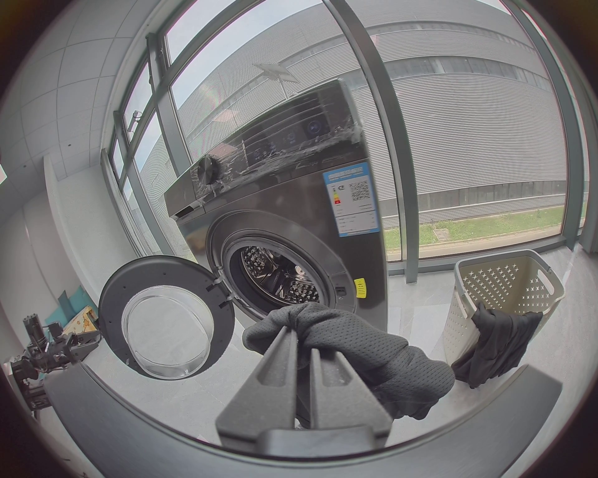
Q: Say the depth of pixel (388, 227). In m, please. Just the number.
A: 0.842
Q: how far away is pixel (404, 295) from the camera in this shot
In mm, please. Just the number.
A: 756
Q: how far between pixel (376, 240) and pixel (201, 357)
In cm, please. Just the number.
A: 61.6
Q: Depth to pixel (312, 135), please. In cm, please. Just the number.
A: 20.4
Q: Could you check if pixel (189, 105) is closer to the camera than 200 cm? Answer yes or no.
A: yes
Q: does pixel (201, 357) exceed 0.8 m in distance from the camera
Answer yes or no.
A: no
